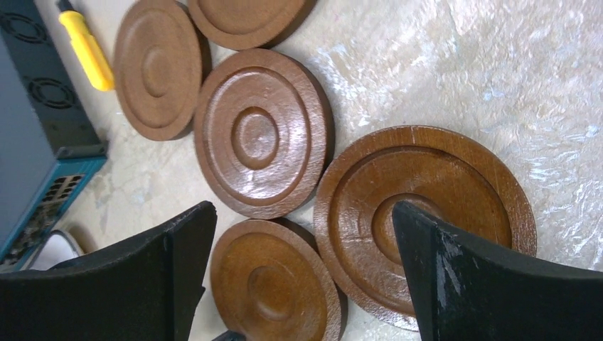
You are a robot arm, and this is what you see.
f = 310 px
Which side should I shove the small yellow screwdriver seen at (89,52) from, right or left, so it slides out of the frame across the more distant side edge? left
Does a leftward nudge carry the small yellow screwdriver seen at (89,52) toward the centre or away from the centre of the image? away from the centre
